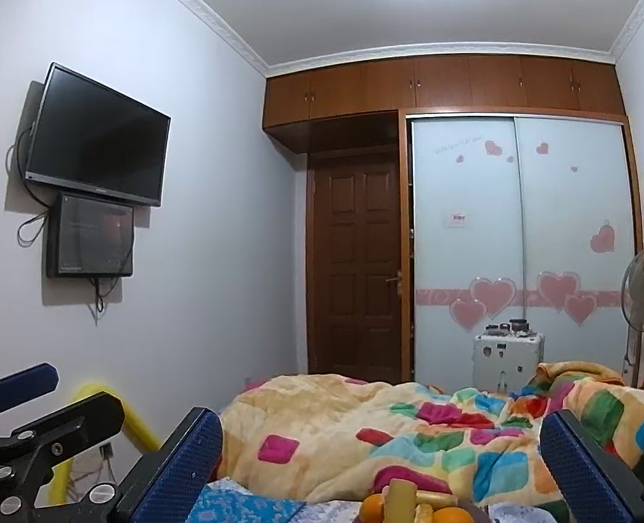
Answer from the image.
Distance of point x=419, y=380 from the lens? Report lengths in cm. About 224.5 cm
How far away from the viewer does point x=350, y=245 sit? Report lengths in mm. About 3115 mm
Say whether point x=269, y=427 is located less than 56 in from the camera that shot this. Yes
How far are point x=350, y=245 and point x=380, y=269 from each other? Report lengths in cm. About 32.0 cm
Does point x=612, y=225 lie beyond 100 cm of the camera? Yes
